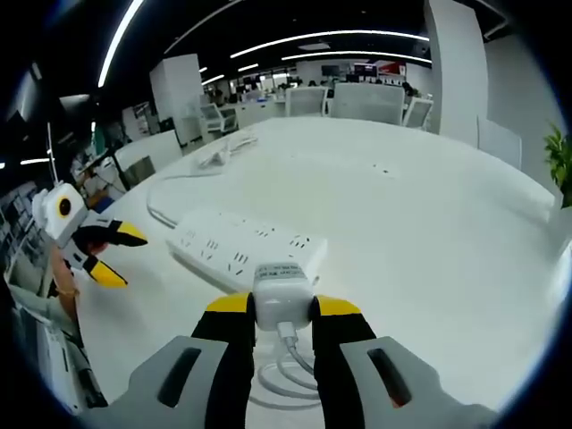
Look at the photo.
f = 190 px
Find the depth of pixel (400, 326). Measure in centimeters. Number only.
12.6
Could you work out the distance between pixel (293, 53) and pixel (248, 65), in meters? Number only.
1.247
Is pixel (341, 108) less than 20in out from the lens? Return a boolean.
false
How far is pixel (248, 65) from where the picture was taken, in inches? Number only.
152.5
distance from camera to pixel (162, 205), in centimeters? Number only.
35.5
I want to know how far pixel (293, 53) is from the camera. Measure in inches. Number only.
138.1
